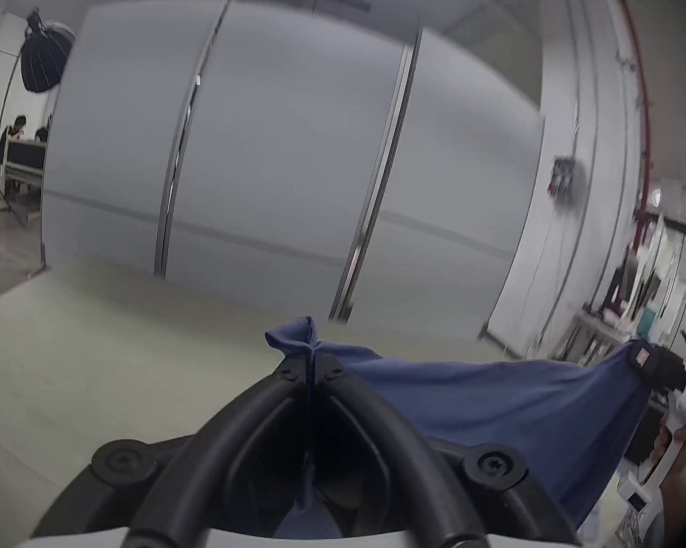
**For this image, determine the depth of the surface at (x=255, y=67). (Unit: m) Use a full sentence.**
The surface at (x=255, y=67) is at a depth of 0.94 metres.

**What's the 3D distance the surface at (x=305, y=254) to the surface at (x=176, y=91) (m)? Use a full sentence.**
The straight-line distance between the surface at (x=305, y=254) and the surface at (x=176, y=91) is 1.07 metres.

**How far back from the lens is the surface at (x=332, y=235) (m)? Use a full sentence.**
From where the picture was taken, the surface at (x=332, y=235) is about 1.33 metres away.

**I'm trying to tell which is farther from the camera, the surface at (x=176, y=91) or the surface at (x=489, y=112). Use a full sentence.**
Measured from the camera, the farther of the surface at (x=176, y=91) and the surface at (x=489, y=112) is the surface at (x=489, y=112).

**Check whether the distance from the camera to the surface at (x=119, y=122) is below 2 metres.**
Yep

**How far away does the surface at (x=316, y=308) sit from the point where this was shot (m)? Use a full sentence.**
From the lens, the surface at (x=316, y=308) is about 1.46 metres away.

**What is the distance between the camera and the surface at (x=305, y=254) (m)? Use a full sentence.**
Judging by eye, the surface at (x=305, y=254) is 1.33 metres from the camera.

